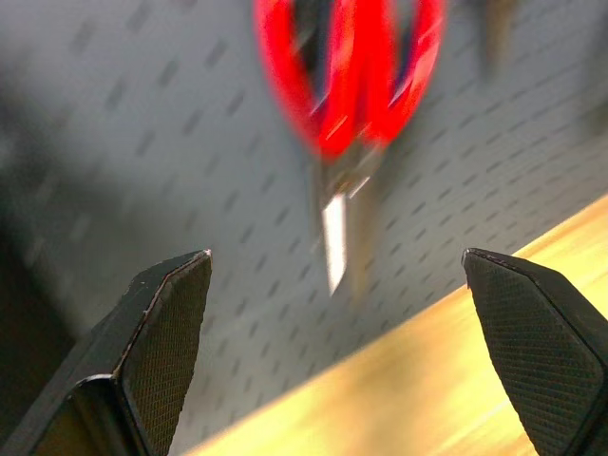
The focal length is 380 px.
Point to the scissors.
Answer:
(346, 70)

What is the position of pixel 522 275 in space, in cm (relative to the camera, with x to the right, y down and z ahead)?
(4.7, 0.9, 7.8)

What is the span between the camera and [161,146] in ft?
0.592

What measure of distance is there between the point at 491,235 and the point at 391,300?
107 mm

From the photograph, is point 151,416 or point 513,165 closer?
point 151,416

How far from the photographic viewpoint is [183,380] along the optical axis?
0.080 m

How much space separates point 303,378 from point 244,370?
5.8 cm

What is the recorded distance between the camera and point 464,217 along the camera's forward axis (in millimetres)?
297

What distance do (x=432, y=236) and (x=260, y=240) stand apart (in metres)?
0.143

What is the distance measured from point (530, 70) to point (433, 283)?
0.579ft

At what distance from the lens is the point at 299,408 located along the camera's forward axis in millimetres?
298

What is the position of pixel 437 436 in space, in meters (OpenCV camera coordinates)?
(0.094, 0.140, 0.256)

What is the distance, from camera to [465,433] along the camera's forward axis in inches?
9.93

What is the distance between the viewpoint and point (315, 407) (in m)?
0.295

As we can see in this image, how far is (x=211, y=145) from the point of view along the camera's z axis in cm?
18.8

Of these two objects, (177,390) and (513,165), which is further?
(513,165)

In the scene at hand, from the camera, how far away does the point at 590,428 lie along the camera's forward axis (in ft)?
0.198

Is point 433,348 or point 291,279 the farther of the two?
point 433,348
